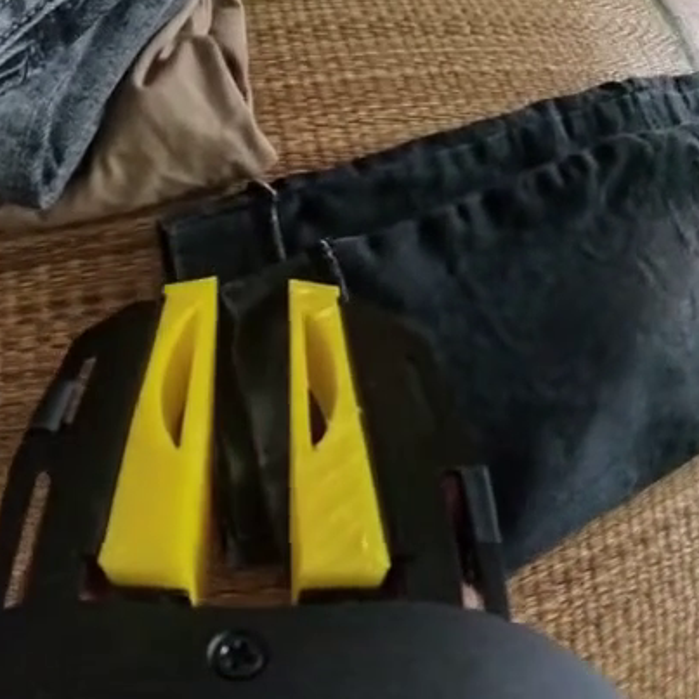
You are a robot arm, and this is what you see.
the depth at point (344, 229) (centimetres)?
32.1
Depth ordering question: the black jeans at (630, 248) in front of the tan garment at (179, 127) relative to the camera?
No
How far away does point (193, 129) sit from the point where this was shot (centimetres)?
26.6
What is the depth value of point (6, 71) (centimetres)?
16.2
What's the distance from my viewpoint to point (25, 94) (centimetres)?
18.1
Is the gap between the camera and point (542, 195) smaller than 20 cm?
No
